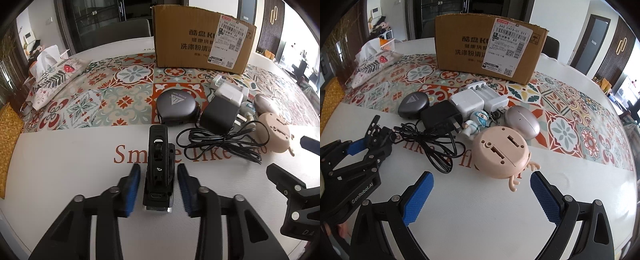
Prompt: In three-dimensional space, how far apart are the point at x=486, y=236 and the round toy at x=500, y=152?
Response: 4.3 in.

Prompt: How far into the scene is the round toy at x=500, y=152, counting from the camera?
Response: 5.4 in.

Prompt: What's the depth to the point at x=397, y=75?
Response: 10.3 in.

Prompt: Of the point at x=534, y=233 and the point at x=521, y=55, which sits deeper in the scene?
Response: The point at x=521, y=55.

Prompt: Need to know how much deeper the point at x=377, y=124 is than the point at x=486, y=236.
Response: 2.5 in.

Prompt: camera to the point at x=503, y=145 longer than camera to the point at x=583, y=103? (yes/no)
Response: No.

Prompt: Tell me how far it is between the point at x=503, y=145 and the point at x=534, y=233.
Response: 5.1 in.

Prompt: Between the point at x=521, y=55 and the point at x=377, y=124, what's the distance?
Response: 12.7 in.

